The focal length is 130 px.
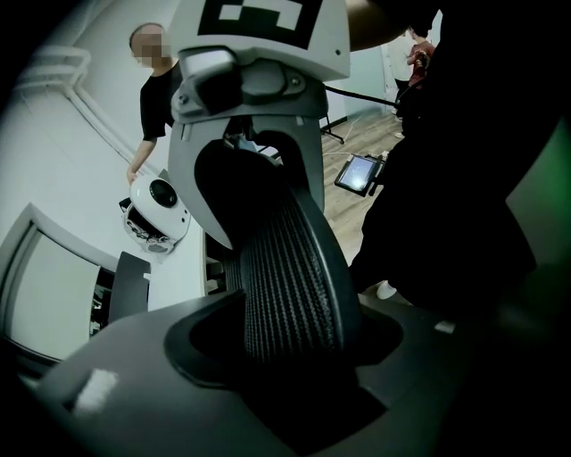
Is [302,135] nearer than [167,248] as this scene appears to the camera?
Yes

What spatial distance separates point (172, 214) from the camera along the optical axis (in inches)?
24.44

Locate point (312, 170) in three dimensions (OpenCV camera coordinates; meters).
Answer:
(0.025, -0.050, 0.116)

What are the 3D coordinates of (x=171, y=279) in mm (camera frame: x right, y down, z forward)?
(-638, 303, 595)

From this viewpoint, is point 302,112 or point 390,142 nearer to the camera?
point 302,112

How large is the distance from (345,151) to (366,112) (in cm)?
126.6

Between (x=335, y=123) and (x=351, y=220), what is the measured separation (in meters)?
1.80

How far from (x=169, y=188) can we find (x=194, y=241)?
1.157 ft

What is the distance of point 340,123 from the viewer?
1.87 m

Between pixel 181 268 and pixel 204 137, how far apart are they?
77.6cm

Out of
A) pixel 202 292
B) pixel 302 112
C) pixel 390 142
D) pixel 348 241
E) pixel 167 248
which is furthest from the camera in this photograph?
pixel 390 142

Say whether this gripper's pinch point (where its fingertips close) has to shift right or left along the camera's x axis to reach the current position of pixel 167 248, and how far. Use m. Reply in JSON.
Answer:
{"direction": "left", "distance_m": 0.720}

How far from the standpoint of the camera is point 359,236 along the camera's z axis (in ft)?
3.64

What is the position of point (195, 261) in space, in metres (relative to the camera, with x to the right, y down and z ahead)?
(-0.445, 0.175, 0.589)

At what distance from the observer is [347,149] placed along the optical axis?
1570mm

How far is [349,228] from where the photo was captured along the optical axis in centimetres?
117.4

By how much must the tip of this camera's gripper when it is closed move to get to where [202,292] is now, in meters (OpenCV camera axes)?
(-0.360, 0.231, 0.381)

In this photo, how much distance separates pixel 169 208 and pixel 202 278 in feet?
1.39

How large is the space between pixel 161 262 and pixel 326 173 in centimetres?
180.3

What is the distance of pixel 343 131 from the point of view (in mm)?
1756

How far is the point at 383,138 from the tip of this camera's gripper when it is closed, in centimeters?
226.7

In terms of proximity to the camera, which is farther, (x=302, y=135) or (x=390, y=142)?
(x=390, y=142)

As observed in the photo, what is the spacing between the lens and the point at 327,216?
131.0cm

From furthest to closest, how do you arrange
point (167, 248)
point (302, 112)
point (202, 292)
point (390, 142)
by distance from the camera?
1. point (390, 142)
2. point (167, 248)
3. point (202, 292)
4. point (302, 112)

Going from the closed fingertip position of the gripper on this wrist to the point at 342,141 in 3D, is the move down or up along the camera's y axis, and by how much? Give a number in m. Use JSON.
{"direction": "up", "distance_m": 1.239}

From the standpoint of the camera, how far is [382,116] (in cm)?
160.0

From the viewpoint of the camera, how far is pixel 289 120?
0.321 feet
